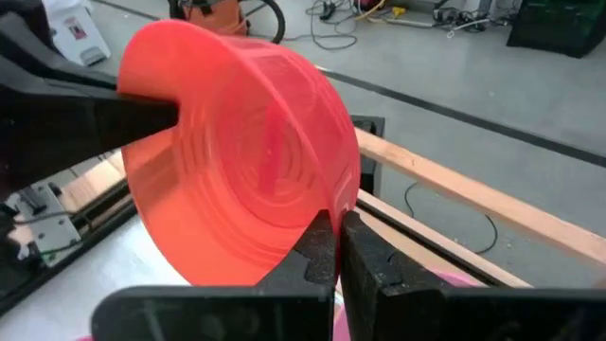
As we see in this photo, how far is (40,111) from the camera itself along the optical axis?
114mm

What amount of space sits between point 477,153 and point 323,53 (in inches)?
58.92

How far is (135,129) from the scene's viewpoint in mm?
141

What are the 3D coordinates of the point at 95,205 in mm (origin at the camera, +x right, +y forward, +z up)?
(-359, 516, -56)

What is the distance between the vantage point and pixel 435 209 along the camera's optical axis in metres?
1.410

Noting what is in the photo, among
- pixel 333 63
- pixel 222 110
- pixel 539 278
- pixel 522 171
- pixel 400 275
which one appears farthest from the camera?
pixel 333 63

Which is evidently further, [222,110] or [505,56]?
[505,56]

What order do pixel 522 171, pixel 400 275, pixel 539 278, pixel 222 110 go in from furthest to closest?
pixel 522 171, pixel 539 278, pixel 222 110, pixel 400 275

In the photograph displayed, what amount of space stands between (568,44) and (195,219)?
107.89 inches

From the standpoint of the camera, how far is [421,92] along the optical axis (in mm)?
1983

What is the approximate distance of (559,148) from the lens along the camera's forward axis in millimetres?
1520

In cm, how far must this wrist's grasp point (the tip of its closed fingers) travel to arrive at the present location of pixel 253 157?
5.9

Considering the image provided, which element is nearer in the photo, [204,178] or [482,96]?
[204,178]

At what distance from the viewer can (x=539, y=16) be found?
2.057 meters

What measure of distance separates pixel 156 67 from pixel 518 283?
37.4cm

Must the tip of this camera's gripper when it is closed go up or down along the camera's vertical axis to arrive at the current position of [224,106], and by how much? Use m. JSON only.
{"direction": "up", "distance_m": 0.049}

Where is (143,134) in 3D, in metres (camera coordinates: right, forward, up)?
(-0.077, 0.145, 0.018)

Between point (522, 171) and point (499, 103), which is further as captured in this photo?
point (499, 103)

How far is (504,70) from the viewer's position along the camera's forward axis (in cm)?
199.6

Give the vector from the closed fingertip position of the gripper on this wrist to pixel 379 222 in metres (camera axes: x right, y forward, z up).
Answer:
(0.086, 0.297, -0.048)

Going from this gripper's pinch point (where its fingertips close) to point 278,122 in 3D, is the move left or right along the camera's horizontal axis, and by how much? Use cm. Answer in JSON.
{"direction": "left", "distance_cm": 2.3}

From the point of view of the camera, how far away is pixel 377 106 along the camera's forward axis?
1.965m

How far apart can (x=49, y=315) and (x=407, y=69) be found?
2.262m

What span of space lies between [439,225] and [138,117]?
141.0 cm

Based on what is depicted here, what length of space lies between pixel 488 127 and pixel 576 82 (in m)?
0.668

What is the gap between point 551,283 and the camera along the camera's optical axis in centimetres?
113.0

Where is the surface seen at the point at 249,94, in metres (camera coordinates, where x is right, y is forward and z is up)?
(-0.025, 0.137, 0.035)
